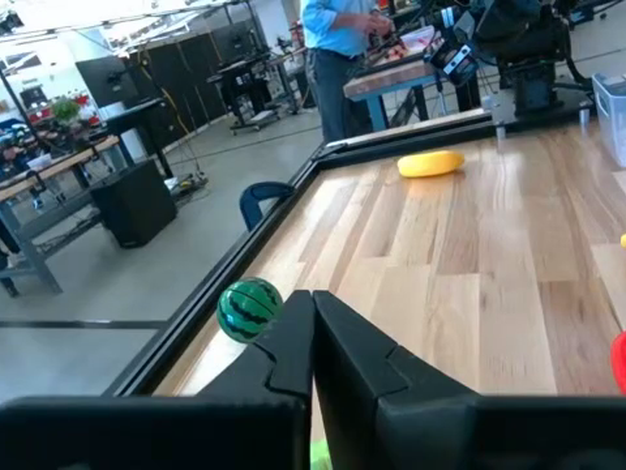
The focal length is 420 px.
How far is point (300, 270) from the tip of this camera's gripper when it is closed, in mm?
387

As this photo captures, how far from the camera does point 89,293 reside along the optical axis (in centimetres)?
302.9

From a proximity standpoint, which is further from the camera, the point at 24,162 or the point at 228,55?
the point at 228,55

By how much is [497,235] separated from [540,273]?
0.252 ft

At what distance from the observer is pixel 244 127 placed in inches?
236.76

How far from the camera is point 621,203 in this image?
42.6 cm

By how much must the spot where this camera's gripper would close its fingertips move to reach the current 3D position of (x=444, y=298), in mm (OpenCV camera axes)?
(112, 35, 268)

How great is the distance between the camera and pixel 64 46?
4.490 m

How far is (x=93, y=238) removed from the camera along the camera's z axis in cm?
420.9

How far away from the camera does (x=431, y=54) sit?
163.5cm

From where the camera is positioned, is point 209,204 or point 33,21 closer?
point 209,204

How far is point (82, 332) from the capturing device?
2.513 meters

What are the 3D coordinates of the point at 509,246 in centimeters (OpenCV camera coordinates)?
(18.5, 1.1, 41.6)

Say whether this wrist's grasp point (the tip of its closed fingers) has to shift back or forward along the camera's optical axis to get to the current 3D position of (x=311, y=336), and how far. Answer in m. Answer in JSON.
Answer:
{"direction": "back", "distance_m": 0.031}

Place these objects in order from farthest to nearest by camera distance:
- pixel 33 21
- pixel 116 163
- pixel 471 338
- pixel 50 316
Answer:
pixel 33 21 → pixel 116 163 → pixel 50 316 → pixel 471 338

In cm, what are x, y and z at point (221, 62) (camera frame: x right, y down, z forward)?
(-126.2, -235.3, 567.6)

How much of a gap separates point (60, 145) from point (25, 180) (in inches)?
26.78

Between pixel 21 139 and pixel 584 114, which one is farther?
pixel 21 139

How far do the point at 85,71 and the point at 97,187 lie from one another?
1.345 m

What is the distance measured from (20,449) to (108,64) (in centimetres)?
484.4

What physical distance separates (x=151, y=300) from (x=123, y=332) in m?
0.298

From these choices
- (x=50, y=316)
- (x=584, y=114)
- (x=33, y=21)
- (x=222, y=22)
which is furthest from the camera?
(x=222, y=22)

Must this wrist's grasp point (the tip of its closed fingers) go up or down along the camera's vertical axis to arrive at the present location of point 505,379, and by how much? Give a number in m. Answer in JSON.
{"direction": "down", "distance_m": 0.075}

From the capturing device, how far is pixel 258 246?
1.912ft

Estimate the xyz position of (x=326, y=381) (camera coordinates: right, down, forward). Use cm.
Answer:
(0.3, 3.0, 8.7)

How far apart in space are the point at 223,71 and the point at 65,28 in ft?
6.110

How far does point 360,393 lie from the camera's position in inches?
2.60
